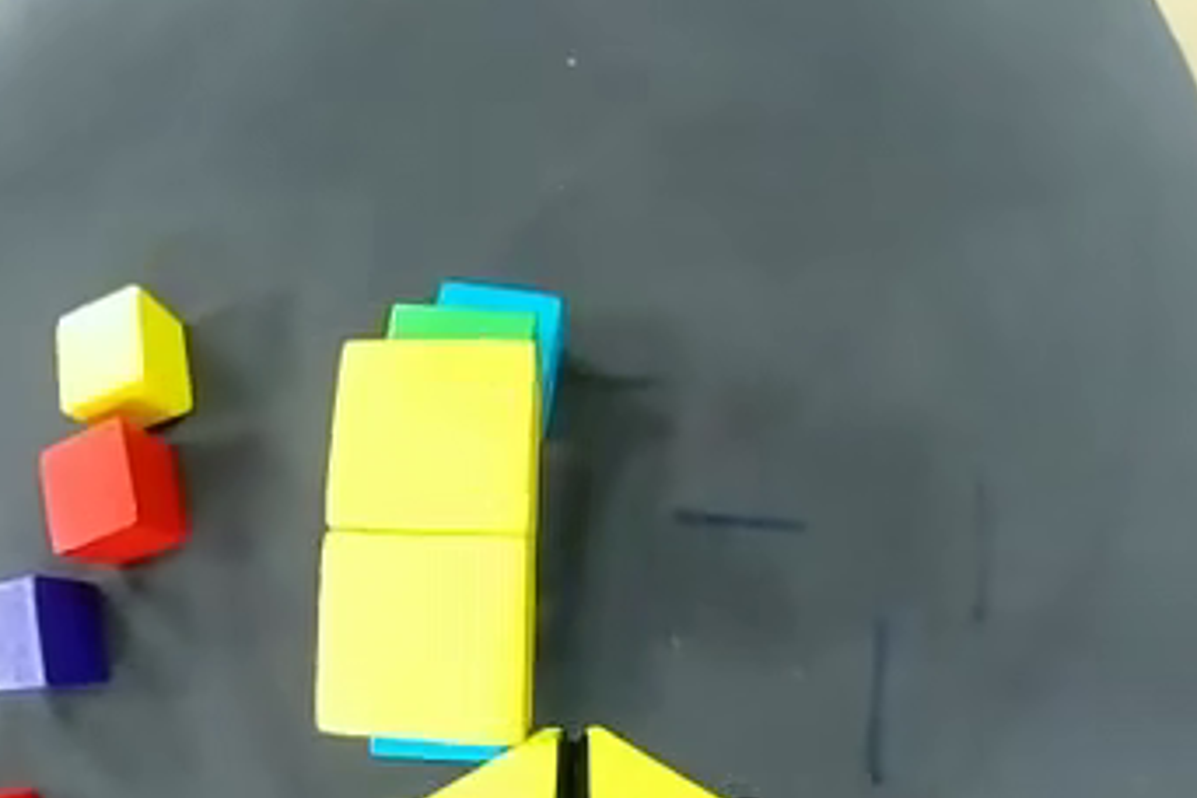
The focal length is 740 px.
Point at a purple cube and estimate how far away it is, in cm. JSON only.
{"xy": [36, 624], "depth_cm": 14.9}
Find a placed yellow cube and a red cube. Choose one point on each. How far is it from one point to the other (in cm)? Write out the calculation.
Placed yellow cube: at (432, 439), depth ≈ 10.5 cm
Red cube: at (113, 509), depth ≈ 15.8 cm
Gap across the image ≈ 9.9 cm
Depth gap = 15.8 − 10.5 = 5.3 cm
Straight-line distance = √(gap across the image² + depth gap²) = √(9.9² + 5.3²) = 11.2 cm
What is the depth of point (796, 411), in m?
0.203
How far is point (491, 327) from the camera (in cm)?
14.1
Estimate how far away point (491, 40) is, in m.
0.229
